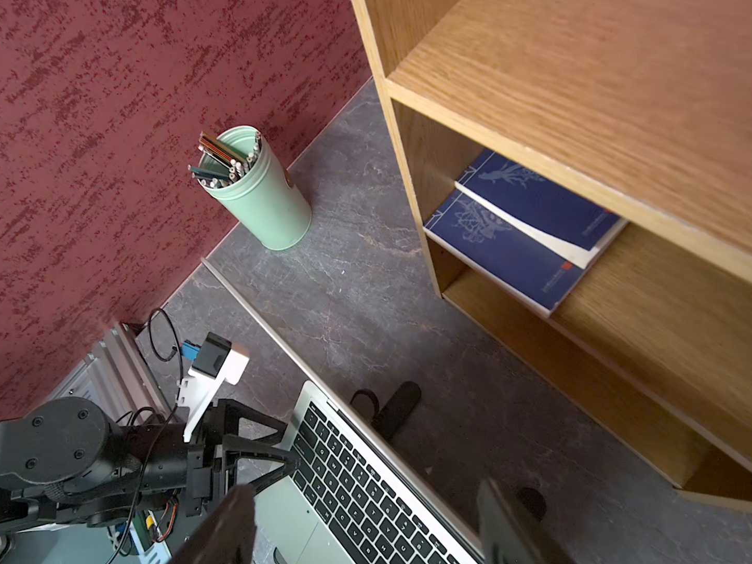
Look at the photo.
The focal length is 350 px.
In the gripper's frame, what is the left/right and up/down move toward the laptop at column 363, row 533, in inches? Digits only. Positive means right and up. [+0.0, -10.2]
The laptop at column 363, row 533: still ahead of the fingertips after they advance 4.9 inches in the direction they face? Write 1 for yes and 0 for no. 1
